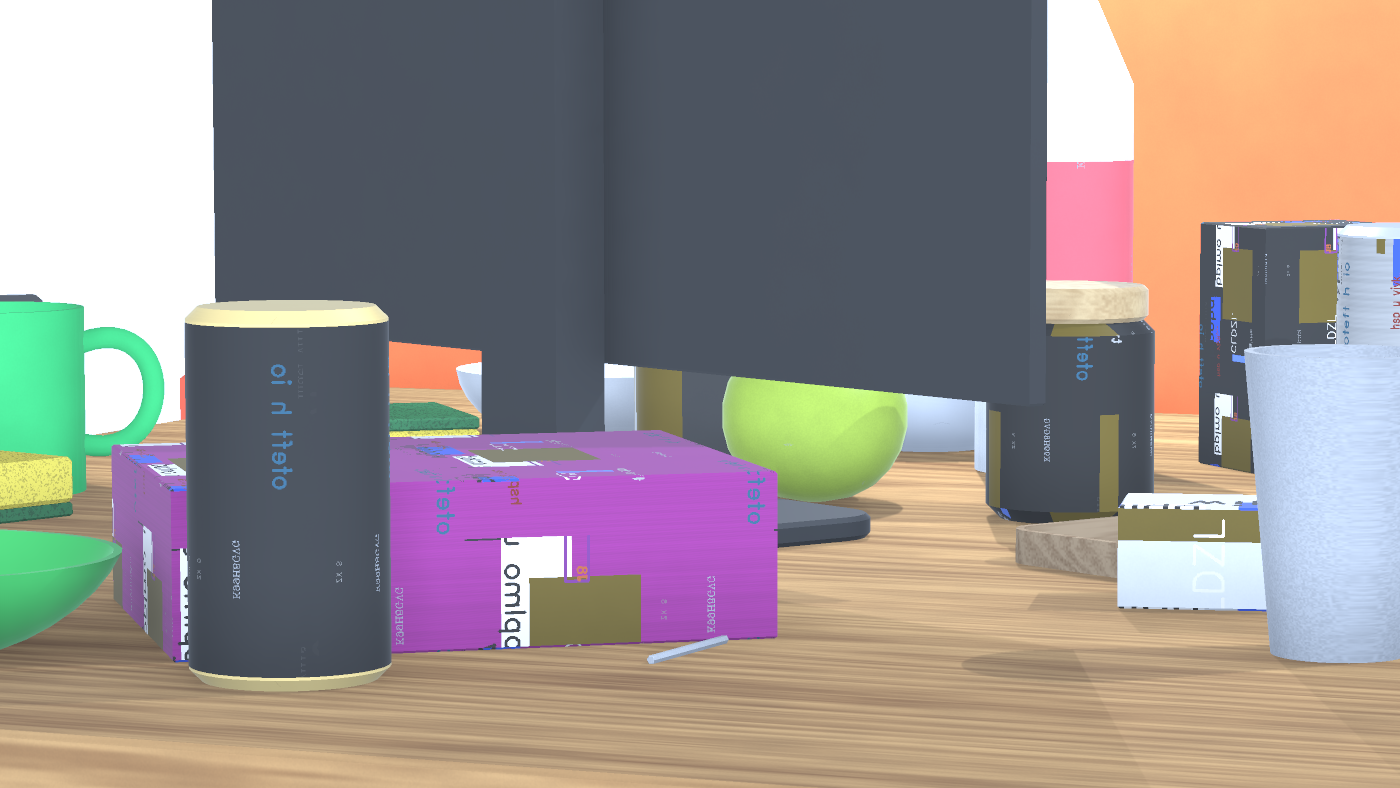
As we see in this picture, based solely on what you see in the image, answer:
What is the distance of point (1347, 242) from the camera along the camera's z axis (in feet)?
6.286

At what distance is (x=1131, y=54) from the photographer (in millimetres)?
2320

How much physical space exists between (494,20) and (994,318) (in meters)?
0.311

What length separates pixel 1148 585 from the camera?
1.524 m

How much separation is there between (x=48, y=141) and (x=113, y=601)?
4.109 metres

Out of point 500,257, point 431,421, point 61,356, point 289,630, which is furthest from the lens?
point 431,421

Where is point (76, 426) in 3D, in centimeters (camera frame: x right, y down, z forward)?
(-28.7, 1.5, 192.1)

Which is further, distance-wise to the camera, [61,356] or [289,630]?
[61,356]

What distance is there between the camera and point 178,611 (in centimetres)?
139.7

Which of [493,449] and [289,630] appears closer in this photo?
[289,630]

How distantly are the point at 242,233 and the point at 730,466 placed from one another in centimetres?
57.7

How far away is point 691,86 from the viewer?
5.568 ft

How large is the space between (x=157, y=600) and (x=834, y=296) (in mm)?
329

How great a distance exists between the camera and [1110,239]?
1989 millimetres

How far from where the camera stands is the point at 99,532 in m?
1.771

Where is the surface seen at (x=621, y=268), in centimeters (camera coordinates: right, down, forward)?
(-3.3, -5.2, 174.2)

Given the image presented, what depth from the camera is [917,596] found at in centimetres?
156.1
